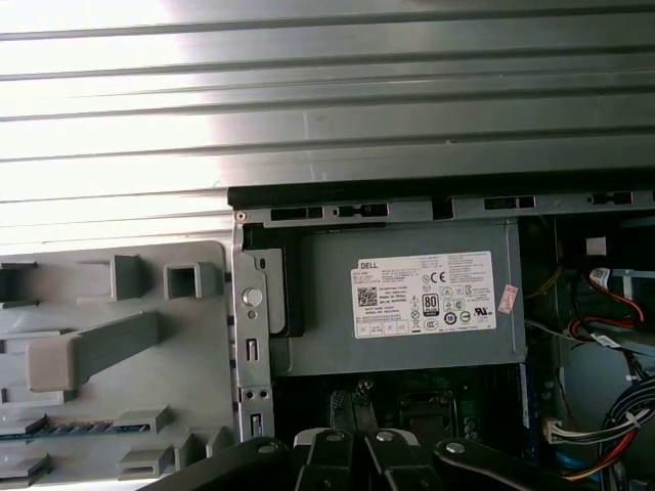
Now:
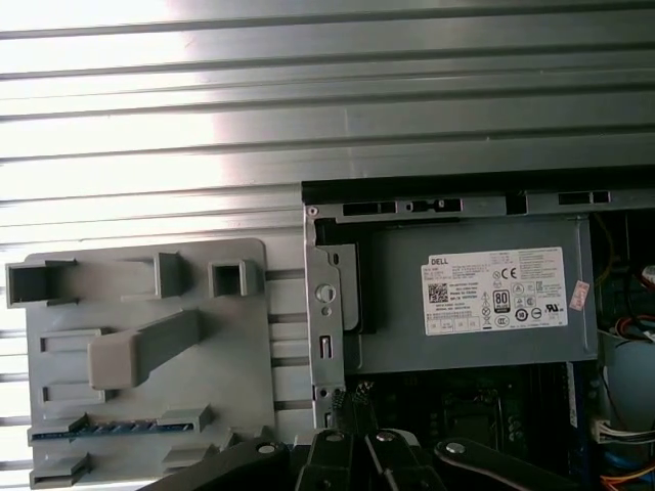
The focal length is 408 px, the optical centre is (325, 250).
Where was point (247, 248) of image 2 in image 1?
[206, 250]
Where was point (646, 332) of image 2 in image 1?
[592, 334]
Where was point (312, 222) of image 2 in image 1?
[240, 227]
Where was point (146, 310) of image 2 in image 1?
[106, 312]
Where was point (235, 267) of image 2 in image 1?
[191, 269]
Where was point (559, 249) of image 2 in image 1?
[488, 253]
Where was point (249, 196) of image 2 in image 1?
[210, 199]
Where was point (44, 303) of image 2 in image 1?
[1, 305]
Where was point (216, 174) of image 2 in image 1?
[176, 177]
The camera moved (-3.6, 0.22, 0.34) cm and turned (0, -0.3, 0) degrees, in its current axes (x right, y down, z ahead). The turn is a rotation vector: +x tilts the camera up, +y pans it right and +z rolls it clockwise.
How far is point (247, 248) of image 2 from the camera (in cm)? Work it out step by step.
Match in image 1: (206, 250)
Lens distortion: small
Without the rotation = (206, 250) rotated by (0, 0.3, 0) degrees = (208, 250)
Parallax in x = 208 - 247 = -39 px
Pixels from centre = 208 - 325 = -117 px
Depth = (focal length * move right - pixels from centre * move ahead) / parallax = (408 * (-3.6) - (-117) * 0.34) / (-39) = (-1468.8 - (-39.78)) / (-39) = -1429.02 / (-39) = 36.6 cm
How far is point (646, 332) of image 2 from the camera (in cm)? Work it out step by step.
Match in image 1: (592, 334)
Lens distortion: small
Without the rotation = (592, 334) rotated by (0, 0.3, 0) degrees = (595, 334)
Parallax in x = 595 - 646 = -51 px
Pixels from centre = 595 - 325 = 270 px
Depth = (focal length * move right - pixels from centre * move ahead) / parallax = (408 * (-3.6) - 270 * 0.34) / (-51) = (-1468.8 - 91.8) / (-51) = -1560.6 / (-51) = 30.6 cm
